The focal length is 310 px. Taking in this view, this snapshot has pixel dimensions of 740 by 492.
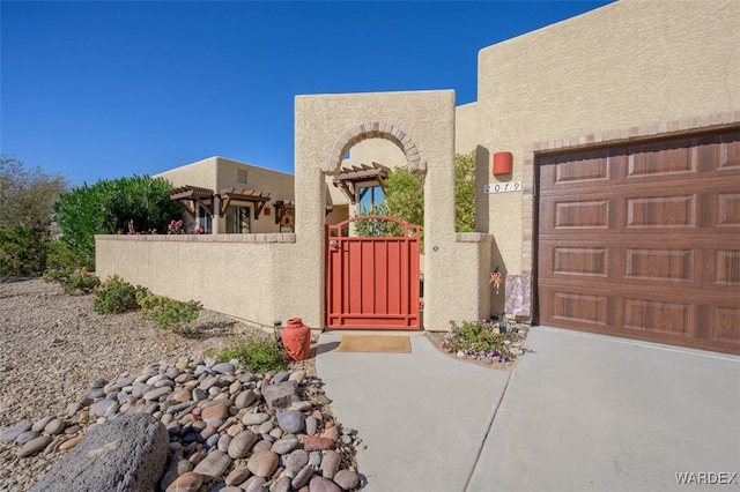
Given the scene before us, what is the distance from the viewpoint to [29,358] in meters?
4.48

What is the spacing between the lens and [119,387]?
361cm

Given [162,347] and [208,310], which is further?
[208,310]

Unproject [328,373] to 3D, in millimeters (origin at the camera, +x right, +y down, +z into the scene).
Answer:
(-524, 1632, 3922)

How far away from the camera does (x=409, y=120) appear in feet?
17.4

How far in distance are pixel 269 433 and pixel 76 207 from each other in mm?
15618

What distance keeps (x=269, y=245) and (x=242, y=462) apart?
3.53 m

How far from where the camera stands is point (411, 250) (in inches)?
215

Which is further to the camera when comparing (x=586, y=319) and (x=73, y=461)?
(x=586, y=319)

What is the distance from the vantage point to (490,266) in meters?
5.84

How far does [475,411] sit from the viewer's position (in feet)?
9.94

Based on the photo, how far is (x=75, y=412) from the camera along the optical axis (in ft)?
10.4

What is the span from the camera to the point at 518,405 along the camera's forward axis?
3131 millimetres

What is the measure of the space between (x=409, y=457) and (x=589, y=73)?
6.12 m

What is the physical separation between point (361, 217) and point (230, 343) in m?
3.04

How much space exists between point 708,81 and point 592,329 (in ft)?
13.0

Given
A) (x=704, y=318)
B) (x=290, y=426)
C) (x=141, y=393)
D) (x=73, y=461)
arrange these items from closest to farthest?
(x=73, y=461), (x=290, y=426), (x=141, y=393), (x=704, y=318)

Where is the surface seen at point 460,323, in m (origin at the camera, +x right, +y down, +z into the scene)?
(1.56, 1.34, 5.27)

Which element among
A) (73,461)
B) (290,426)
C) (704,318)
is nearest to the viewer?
(73,461)

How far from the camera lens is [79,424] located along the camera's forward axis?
2.98 m

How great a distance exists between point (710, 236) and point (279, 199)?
1772 centimetres

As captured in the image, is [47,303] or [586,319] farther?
[47,303]

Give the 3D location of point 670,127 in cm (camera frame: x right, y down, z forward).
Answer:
(438, -173, 448)
